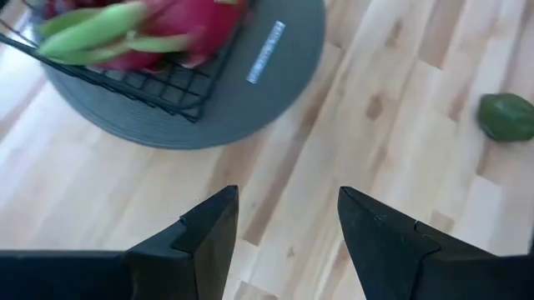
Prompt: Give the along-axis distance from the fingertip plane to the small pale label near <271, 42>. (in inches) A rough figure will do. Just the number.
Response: 11

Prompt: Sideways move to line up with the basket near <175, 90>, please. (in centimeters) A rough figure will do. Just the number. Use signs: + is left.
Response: +12

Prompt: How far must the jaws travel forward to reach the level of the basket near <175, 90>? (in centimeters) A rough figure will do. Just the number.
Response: 24

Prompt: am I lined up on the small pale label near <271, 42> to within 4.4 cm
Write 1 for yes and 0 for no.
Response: 0

